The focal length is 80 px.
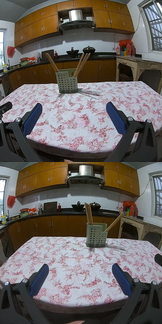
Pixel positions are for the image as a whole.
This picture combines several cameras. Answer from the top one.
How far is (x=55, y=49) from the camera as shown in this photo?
6.594 feet

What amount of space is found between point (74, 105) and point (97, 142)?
0.732ft

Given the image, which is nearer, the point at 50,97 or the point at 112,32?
the point at 50,97

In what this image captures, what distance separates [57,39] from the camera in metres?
1.91

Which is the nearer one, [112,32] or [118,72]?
[118,72]

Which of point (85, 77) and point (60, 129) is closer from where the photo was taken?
point (60, 129)

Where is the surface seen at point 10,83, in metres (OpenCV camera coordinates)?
(-1.578, 0.056, 1.180)

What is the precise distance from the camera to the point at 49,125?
24.4 cm

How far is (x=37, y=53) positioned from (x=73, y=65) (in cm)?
131.1

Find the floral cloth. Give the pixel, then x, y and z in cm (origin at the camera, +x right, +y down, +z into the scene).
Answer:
(87, 106), at (3.0, 12.1, 35.7)

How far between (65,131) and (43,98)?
0.28 meters

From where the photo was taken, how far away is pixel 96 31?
1.73 m

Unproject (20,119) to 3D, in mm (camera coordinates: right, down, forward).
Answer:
(-66, 43, 57)

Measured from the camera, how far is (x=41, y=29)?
1.48 m

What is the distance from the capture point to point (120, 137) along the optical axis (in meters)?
0.18

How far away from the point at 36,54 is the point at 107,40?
6.942 feet

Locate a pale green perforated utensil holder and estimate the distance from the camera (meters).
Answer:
(67,82), 0.464 meters

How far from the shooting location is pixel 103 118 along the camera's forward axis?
0.27 m

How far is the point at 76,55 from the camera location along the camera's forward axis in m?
1.76
